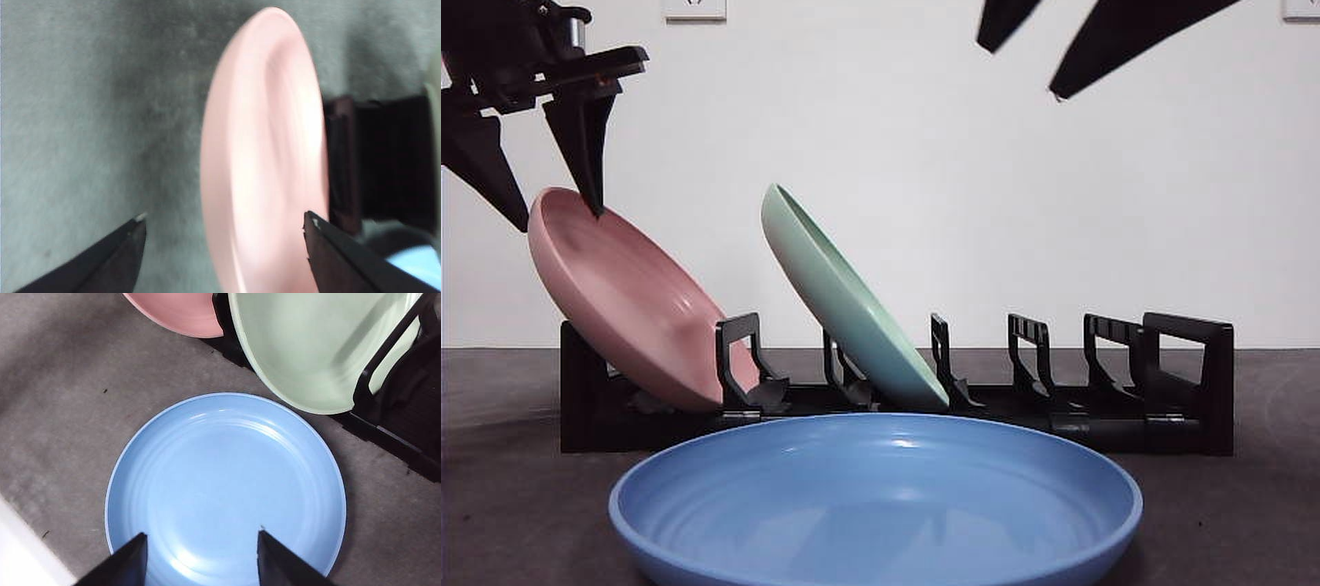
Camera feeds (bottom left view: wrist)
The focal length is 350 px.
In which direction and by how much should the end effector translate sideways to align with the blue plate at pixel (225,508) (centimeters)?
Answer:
2 right
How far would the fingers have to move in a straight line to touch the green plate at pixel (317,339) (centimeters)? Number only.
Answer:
23
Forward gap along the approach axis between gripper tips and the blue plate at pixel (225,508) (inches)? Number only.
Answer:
7
